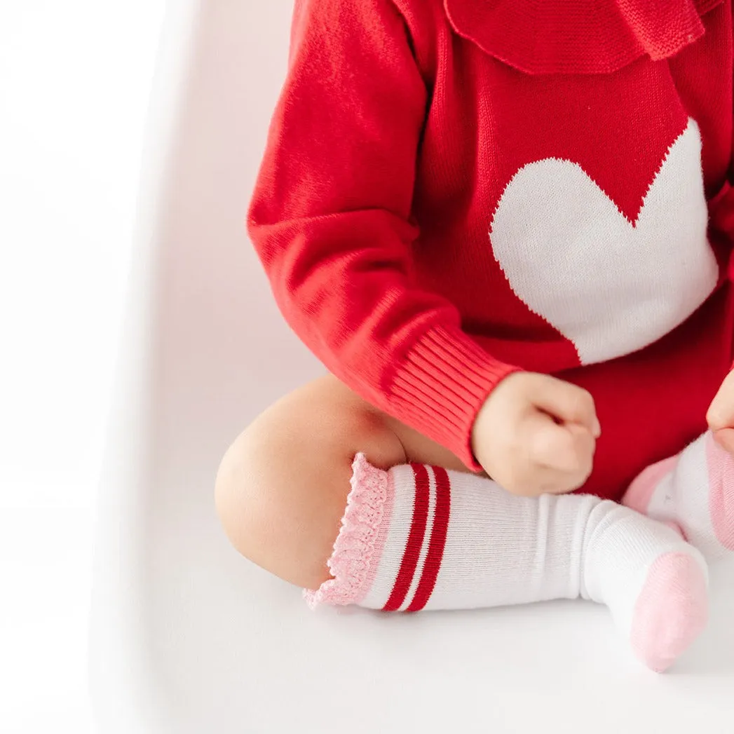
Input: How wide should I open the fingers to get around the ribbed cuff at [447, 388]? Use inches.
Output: About 2.2in, judging by the image.
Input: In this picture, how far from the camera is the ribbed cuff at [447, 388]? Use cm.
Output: It's about 77.2cm away.
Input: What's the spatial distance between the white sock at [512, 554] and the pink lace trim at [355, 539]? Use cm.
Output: Estimated: 7.8cm.
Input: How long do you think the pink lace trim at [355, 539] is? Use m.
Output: Probably 0.067m.
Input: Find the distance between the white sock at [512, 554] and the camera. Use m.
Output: 0.833m, roughly.
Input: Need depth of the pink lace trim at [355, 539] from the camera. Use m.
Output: It's roughly 0.818m from the lens.
